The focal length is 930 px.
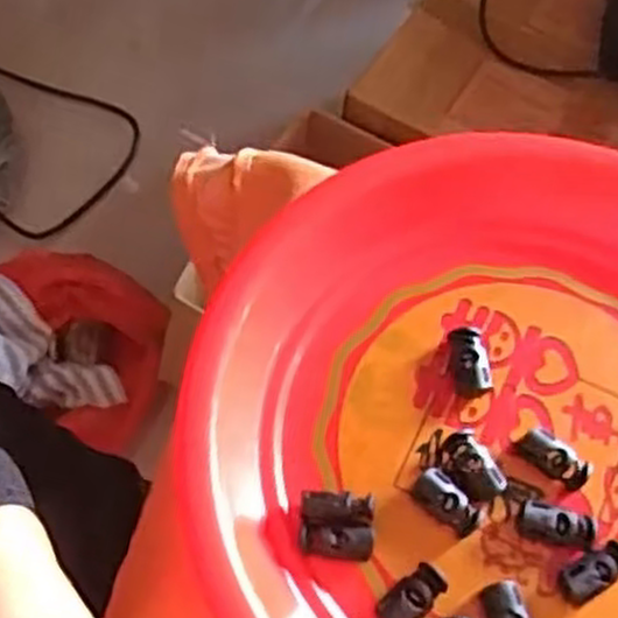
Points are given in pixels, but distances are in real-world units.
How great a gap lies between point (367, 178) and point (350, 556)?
5.99 inches

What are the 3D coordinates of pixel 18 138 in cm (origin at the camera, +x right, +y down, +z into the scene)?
(-31.7, -18.6, 98.8)

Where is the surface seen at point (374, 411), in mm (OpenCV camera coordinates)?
(26, 40, 370)

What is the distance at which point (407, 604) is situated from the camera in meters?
0.333

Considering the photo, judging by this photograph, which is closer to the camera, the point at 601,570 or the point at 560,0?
the point at 601,570

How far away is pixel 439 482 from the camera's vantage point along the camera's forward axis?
348 mm

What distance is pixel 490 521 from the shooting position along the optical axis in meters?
0.353

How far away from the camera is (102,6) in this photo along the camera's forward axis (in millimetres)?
1199

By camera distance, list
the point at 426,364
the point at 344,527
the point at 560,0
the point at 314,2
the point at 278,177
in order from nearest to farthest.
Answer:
the point at 344,527 < the point at 426,364 < the point at 278,177 < the point at 560,0 < the point at 314,2

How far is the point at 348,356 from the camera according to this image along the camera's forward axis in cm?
37.8

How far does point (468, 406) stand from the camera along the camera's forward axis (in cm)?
37.1

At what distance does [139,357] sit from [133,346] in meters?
0.012

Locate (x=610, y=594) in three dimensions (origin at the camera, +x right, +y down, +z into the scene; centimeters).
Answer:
(10.8, 10.3, 34.3)

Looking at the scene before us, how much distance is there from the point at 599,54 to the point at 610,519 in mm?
637

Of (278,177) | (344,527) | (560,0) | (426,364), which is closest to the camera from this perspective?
(344,527)

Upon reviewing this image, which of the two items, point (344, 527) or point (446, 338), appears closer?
point (344, 527)

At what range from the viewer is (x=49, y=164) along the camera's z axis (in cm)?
98.6

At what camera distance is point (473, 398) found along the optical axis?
0.372m

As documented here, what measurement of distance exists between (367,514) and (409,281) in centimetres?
10.5

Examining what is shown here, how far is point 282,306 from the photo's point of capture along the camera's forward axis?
1.211 feet

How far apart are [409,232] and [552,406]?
3.60 inches

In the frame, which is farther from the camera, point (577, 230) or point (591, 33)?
point (591, 33)
